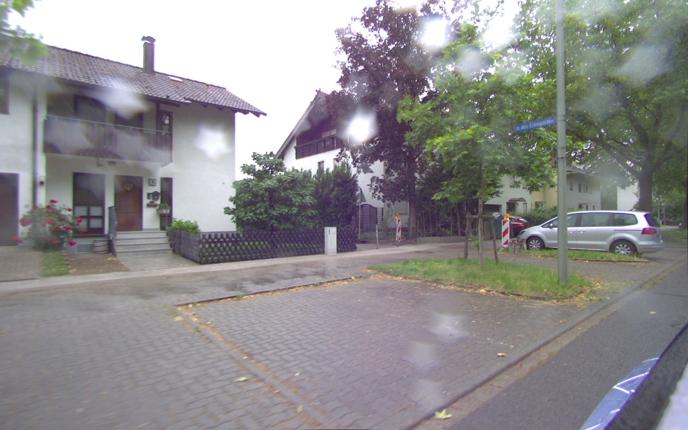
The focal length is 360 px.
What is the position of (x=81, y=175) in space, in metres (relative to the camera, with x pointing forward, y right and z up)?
(12.93, -9.36, 1.23)

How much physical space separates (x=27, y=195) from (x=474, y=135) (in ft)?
42.2

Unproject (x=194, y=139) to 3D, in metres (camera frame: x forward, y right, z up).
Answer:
(15.35, -6.27, 2.97)

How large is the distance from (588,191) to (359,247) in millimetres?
45603

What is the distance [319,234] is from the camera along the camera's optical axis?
13.3 metres

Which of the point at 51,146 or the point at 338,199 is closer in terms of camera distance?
the point at 51,146

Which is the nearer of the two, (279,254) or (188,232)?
(279,254)

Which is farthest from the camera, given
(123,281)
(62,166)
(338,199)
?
(338,199)

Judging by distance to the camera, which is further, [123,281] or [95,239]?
[95,239]

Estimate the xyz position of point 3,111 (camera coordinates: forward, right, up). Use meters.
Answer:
(10.58, -10.00, 2.84)

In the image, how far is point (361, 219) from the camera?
70.3 ft

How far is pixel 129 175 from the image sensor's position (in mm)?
13792

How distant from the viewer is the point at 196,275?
27.9 feet

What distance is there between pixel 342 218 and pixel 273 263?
36.7ft

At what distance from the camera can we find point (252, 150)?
13612 millimetres

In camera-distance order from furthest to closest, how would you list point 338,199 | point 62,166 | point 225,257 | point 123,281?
point 338,199 → point 62,166 → point 225,257 → point 123,281

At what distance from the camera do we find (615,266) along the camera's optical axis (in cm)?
1029

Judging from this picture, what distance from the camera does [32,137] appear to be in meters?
11.0

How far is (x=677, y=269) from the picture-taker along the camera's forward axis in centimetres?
993

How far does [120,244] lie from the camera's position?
1189 cm

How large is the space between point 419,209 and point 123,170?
553 inches

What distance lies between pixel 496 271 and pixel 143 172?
13.2 metres

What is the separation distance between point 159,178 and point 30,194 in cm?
422
